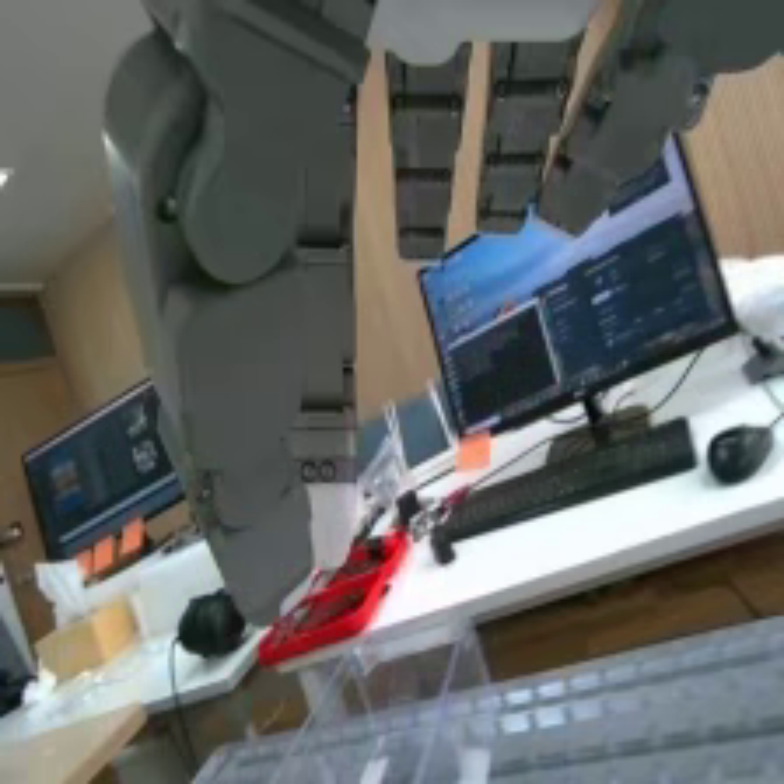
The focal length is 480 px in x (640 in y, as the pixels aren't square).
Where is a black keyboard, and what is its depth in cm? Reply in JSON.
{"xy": [666, 449], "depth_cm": 73.5}
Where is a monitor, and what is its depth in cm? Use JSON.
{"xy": [544, 320], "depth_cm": 97.4}
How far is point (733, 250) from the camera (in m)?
2.147
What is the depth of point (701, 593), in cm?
162.5
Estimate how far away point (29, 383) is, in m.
3.917
